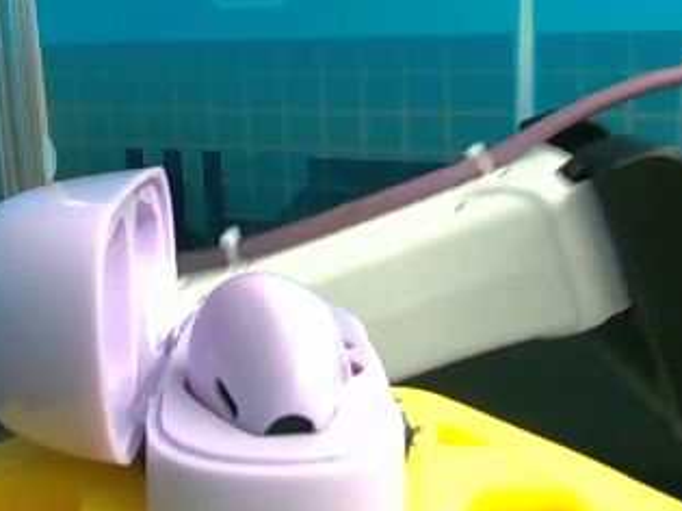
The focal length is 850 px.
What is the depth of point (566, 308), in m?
0.276
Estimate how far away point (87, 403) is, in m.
0.064
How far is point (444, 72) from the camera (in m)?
0.714
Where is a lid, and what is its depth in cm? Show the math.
Location: (53, 308)
Opposite edges: (47, 188), (98, 460)
Apparent span = √((98 - 47)² + (460 - 188)²) = 277 px
Actual span ≈ 2.3 cm
Depth = focal length · actual span / apparent span = 850 · 2.3 / 277 = 7.1 cm
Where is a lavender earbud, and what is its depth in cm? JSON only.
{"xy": [269, 362], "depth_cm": 6.4}
